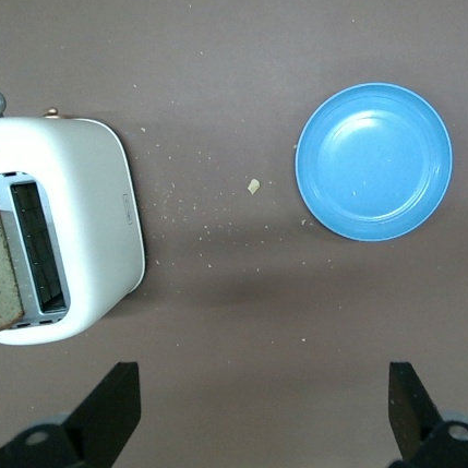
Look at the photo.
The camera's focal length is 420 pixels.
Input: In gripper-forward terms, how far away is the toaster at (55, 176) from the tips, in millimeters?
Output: 231
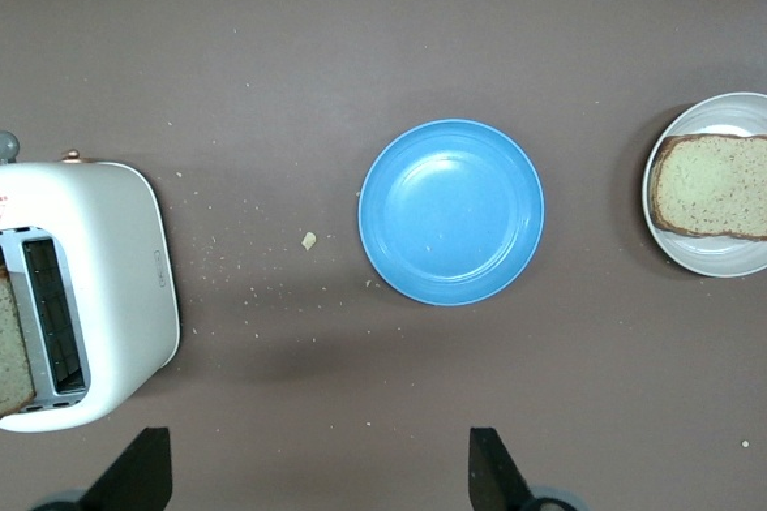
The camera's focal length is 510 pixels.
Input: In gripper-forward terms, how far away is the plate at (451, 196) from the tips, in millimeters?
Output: 392
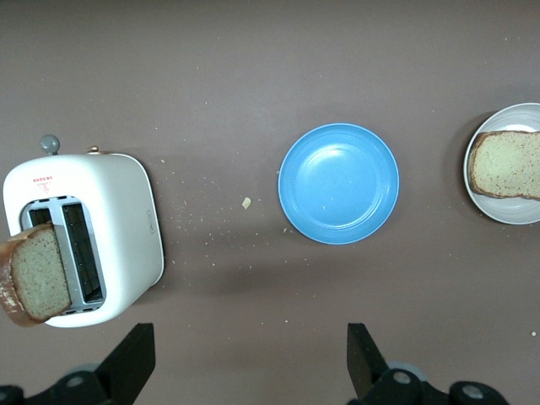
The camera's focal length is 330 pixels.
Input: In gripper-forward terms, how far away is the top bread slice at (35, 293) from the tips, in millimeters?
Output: 192
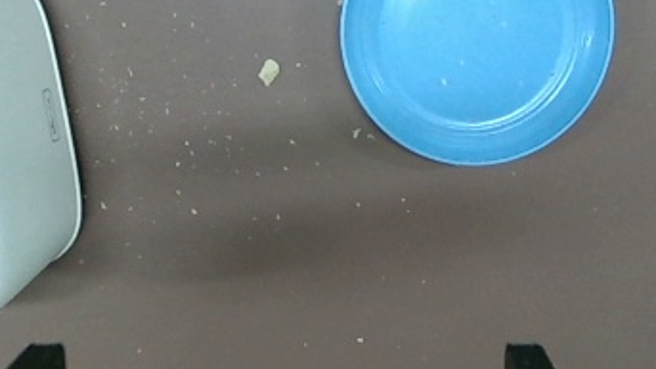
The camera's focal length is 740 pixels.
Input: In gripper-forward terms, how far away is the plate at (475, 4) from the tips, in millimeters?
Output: 390
